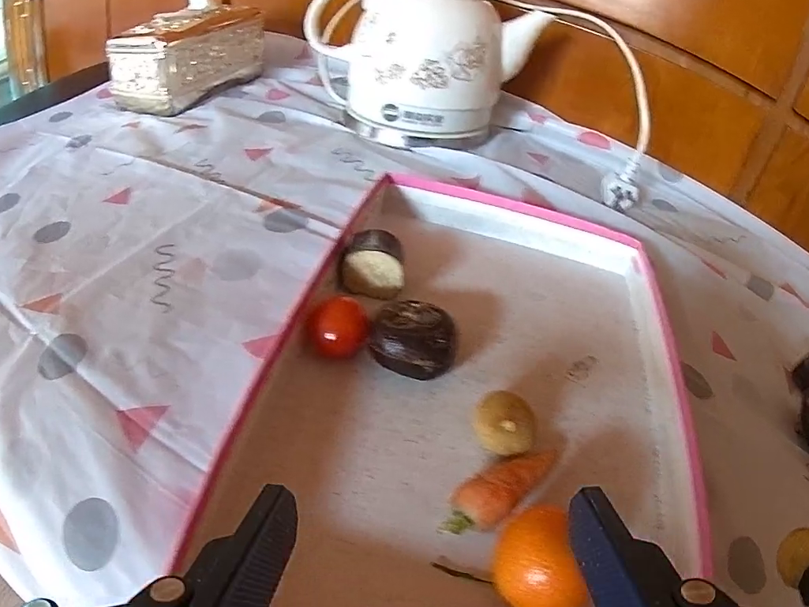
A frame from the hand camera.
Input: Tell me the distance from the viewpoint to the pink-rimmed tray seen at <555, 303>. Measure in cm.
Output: 28.7cm
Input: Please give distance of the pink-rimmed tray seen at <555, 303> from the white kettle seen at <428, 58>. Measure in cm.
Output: 24.6cm
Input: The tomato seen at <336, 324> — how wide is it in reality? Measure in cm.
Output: 2.8cm
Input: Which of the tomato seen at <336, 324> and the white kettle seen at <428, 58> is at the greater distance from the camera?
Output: The white kettle
